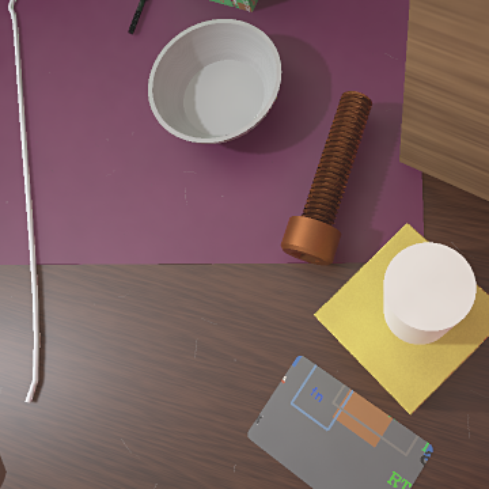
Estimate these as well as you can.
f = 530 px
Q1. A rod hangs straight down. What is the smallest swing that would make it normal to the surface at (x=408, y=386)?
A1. approx. 0 deg

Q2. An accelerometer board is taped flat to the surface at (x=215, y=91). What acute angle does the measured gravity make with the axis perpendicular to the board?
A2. approx. 0 deg

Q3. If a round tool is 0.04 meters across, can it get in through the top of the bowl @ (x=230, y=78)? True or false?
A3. true

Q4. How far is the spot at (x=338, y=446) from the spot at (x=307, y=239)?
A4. approx. 0.11 meters

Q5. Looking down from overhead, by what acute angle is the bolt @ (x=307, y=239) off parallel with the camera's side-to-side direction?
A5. approx. 70 deg

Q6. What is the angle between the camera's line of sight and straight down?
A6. approx. 21 deg

